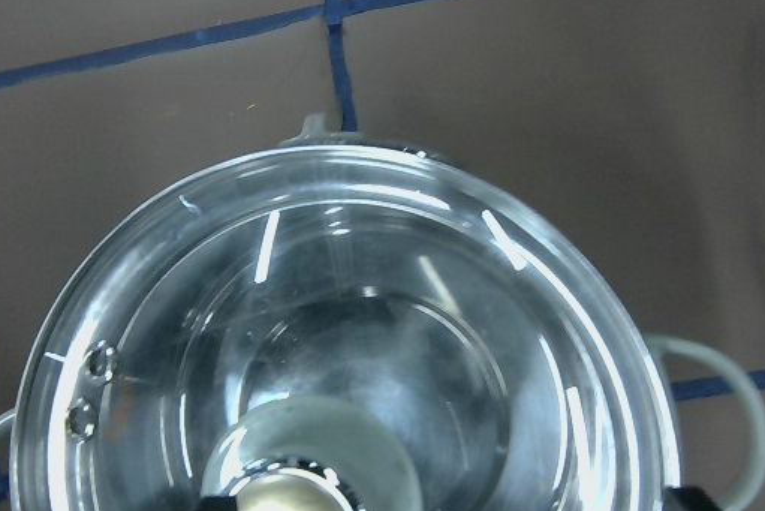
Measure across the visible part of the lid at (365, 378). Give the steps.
Real span ≈ 23.4 cm
Opposite edges: (24, 377), (661, 380)
Apparent span = sqrt((661 - 24)^2 + (380 - 377)^2) = 637 px
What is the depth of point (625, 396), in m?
0.250
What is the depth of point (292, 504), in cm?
19.2
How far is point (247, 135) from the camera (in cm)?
39.9
